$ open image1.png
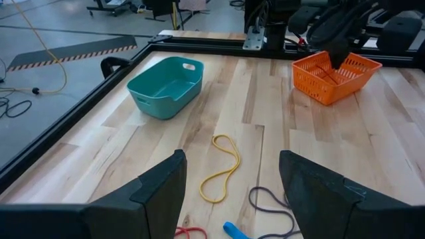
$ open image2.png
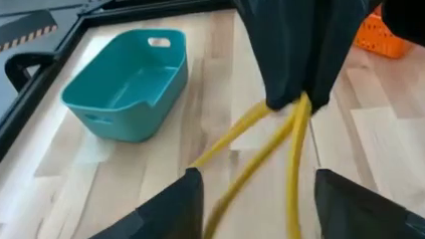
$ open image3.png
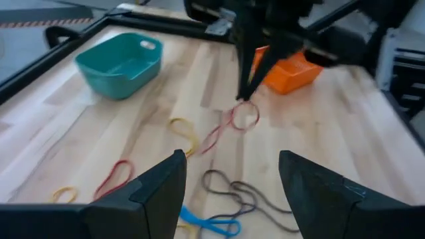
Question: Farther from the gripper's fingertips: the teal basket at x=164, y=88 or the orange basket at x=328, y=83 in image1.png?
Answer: The teal basket.

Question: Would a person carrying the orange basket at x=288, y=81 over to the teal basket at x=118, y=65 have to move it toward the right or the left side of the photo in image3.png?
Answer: Left.

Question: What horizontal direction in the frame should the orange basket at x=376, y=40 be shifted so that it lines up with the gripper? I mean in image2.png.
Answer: Left.

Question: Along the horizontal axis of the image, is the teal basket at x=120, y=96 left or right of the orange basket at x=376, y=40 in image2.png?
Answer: Left.

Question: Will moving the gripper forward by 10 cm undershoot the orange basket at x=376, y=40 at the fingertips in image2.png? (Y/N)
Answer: Y.

